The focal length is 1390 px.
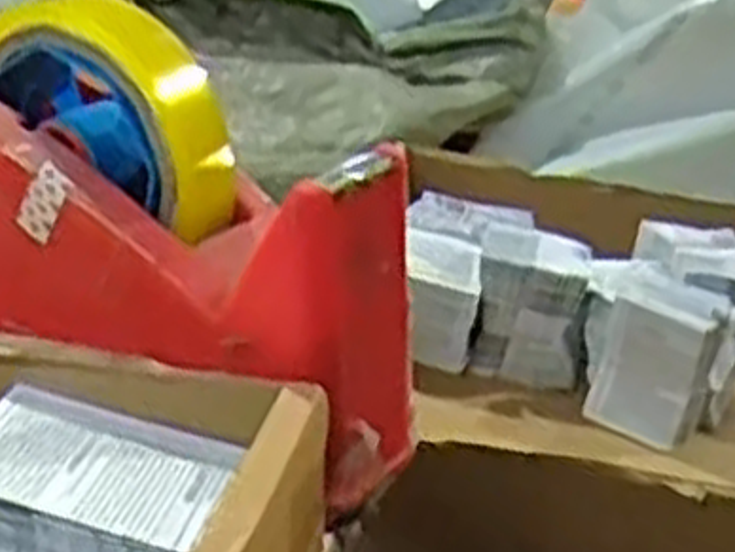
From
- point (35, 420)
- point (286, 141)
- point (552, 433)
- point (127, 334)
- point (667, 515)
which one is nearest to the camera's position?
point (35, 420)

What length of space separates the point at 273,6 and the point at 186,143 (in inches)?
37.97

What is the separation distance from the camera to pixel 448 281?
0.78 metres

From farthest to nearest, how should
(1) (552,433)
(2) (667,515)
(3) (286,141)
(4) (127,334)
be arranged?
(3) (286,141)
(1) (552,433)
(2) (667,515)
(4) (127,334)

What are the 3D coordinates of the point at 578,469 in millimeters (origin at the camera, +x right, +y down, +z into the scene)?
(93, 85, 607)

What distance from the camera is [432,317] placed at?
774 millimetres

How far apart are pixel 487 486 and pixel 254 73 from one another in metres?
0.77

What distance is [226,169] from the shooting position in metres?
0.42

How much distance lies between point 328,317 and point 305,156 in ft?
2.94

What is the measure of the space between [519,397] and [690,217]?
0.21 m

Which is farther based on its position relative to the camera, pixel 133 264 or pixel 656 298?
pixel 656 298

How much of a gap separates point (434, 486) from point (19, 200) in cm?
27.7

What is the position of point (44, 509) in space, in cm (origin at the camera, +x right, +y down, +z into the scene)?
(-7.9, 5.7, 34.6)

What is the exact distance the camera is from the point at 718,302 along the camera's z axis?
2.453 feet

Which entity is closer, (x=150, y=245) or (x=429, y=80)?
(x=150, y=245)

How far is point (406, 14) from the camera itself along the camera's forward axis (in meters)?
1.51

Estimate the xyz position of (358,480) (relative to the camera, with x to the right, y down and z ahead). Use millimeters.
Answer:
(-2, 59, 404)

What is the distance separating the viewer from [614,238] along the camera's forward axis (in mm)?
934

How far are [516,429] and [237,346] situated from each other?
0.38 meters

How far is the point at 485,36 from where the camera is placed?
131.5 cm

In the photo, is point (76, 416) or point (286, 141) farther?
point (286, 141)

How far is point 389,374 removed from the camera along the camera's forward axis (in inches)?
16.06

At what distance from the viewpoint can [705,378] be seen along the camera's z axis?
0.73m
